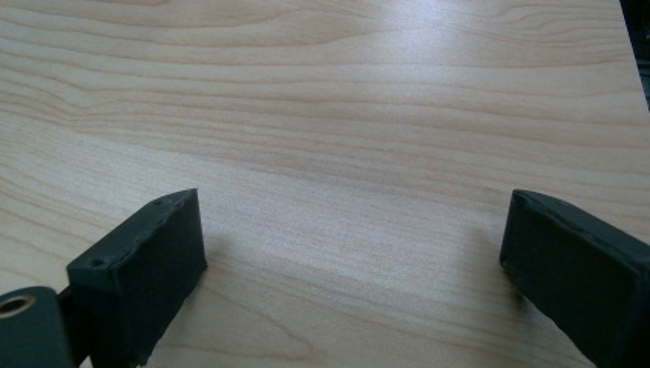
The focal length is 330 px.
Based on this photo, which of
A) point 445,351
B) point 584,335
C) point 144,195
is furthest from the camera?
point 144,195

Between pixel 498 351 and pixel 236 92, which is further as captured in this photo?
pixel 236 92

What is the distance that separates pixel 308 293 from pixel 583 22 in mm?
164

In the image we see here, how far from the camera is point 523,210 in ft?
0.255

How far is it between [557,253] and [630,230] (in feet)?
0.183

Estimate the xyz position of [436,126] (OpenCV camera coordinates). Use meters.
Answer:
(0.040, -0.021, 0.120)

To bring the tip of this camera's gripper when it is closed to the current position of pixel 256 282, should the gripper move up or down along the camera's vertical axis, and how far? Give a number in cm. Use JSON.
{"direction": "down", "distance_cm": 2.2}

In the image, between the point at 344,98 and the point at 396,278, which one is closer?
the point at 396,278

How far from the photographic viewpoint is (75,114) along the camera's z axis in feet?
0.405

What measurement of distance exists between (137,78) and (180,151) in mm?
42

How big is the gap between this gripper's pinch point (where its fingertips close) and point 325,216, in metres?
0.013

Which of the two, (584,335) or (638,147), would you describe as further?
(638,147)

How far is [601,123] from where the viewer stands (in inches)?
4.71

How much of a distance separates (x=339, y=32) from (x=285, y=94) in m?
0.041

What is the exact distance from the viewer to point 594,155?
0.372ft

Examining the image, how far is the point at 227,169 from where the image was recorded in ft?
0.367

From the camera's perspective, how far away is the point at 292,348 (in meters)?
0.087

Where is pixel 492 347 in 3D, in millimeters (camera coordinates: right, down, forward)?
(44, 43, 87)

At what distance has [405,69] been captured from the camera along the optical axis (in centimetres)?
13.2

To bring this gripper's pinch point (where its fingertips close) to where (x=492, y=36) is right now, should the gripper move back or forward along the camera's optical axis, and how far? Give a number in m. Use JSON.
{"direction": "forward", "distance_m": 0.029}

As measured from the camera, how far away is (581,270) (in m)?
0.063

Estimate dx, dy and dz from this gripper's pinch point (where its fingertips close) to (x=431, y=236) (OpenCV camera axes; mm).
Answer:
(24, 10, -12)

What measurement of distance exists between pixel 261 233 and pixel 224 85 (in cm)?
6.4

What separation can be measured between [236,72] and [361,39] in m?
0.054

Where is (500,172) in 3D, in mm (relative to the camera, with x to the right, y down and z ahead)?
(59, -4, 111)

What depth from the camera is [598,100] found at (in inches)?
4.91

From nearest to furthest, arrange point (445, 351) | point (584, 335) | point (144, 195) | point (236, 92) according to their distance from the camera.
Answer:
point (584, 335) → point (445, 351) → point (144, 195) → point (236, 92)
